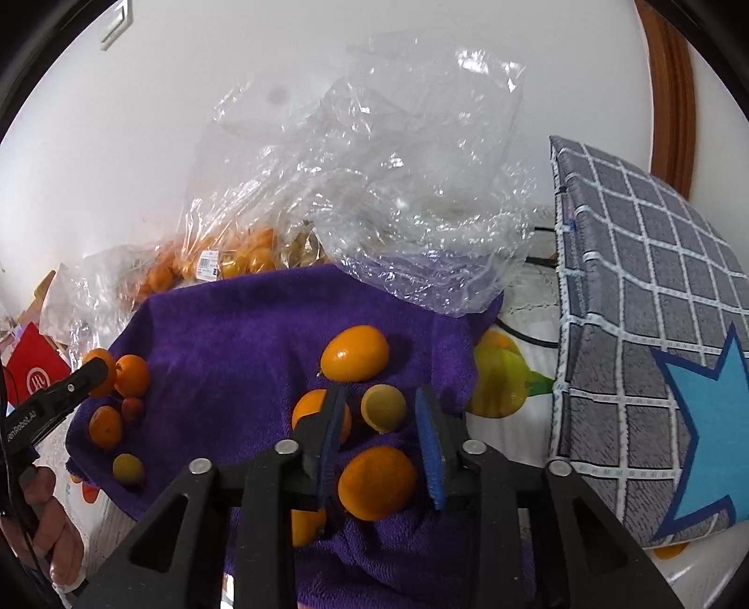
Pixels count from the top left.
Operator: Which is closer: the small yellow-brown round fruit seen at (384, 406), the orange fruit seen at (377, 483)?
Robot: the orange fruit
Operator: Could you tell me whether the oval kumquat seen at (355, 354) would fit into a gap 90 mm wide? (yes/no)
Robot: yes
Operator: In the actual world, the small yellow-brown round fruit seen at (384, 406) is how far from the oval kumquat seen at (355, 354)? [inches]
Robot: 1.3 in
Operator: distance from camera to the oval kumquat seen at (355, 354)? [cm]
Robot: 15.8 cm
